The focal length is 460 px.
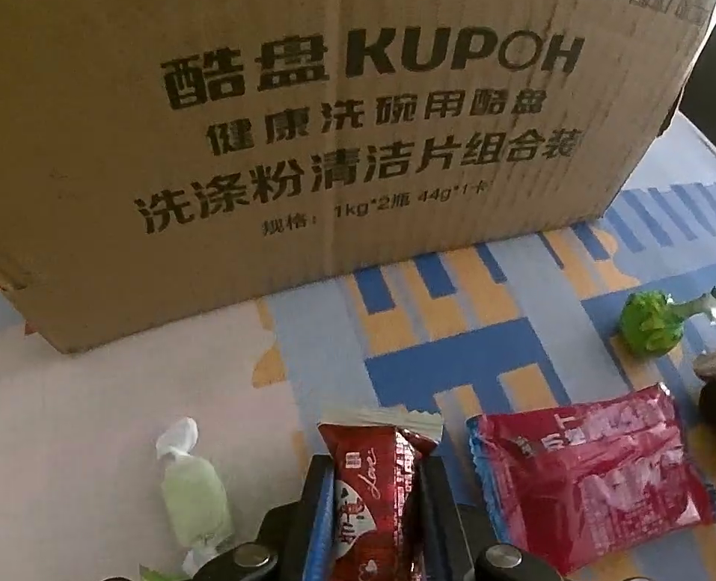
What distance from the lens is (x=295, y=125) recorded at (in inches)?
3.99

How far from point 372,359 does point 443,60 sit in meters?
0.091

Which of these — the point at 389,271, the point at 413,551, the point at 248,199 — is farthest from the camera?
the point at 389,271

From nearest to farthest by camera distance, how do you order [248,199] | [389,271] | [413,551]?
[413,551] < [248,199] < [389,271]

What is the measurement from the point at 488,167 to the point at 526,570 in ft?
0.364

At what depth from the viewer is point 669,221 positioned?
0.194m

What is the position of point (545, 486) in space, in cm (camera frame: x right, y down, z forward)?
(5.0, 5.1, 10.8)

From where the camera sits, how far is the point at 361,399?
5.37 inches

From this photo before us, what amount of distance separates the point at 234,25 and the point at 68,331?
10.8 centimetres

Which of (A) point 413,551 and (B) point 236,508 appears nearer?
(A) point 413,551

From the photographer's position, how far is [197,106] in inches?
3.46

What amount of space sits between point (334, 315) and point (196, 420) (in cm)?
5.7

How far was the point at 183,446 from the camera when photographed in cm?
12.5

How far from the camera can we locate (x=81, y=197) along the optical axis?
93 millimetres

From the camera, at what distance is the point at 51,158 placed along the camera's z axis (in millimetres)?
81

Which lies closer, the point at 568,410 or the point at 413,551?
the point at 413,551

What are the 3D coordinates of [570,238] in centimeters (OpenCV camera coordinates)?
(8.9, -2.4, 18.0)

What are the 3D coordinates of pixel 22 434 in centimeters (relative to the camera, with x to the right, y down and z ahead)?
(-11.9, 4.5, 12.4)

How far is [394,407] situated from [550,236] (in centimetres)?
10.1

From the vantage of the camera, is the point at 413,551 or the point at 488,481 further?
the point at 488,481

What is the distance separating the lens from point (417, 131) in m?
0.114

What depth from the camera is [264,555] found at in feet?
0.231

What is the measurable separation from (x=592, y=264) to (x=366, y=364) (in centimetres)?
10.4
